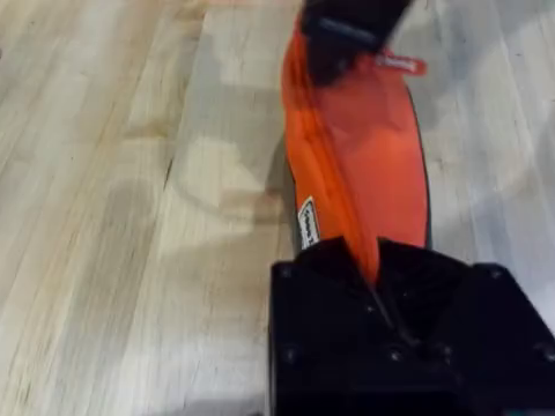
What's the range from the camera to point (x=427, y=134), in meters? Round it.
0.34 meters.
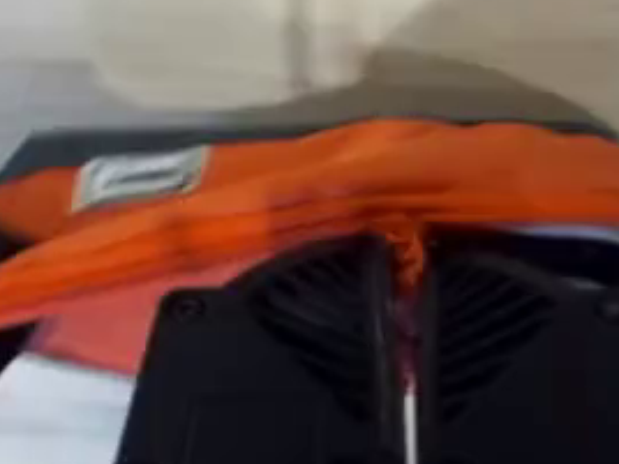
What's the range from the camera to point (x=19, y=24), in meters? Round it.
0.31 meters.
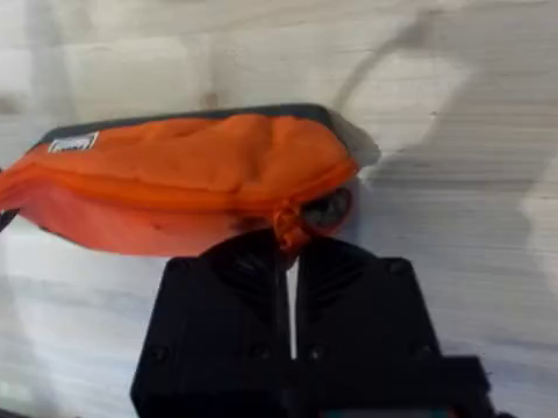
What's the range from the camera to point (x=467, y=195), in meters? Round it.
0.23 meters.
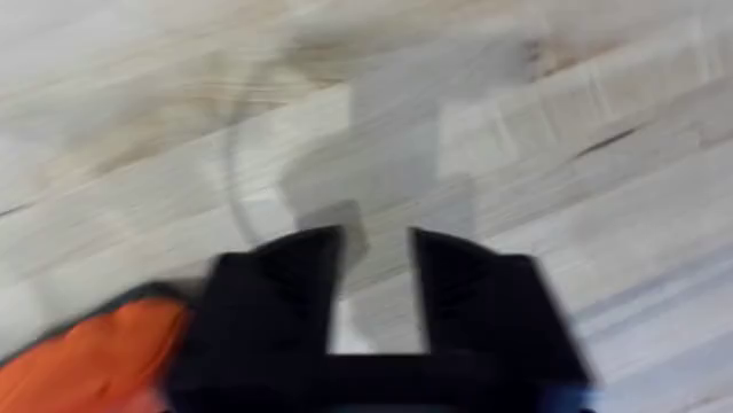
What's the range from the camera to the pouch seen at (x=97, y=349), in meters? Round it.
0.25 meters.
